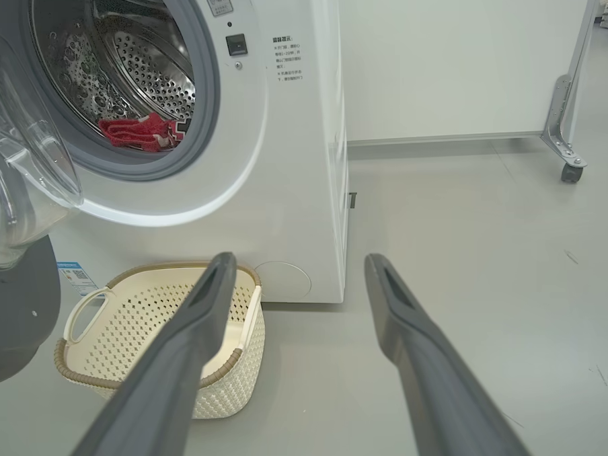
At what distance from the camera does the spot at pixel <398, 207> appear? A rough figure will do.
approx. 0.87 m
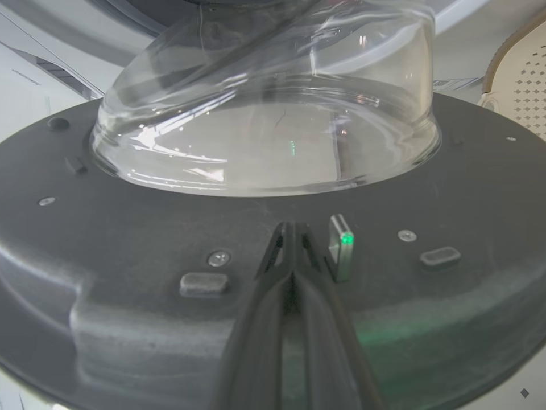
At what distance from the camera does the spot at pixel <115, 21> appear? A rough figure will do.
approx. 0.27 m
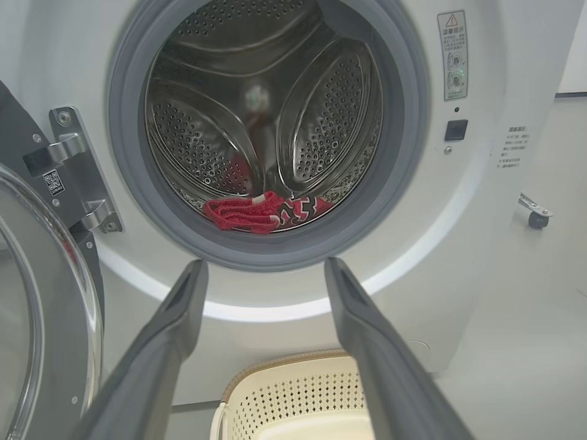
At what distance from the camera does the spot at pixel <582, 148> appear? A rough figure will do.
approx. 1.49 m
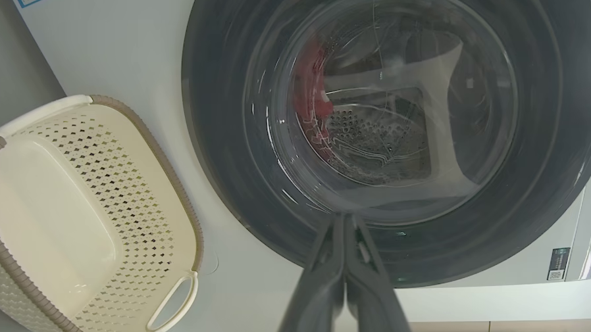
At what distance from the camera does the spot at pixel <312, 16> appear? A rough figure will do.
approx. 0.34 m
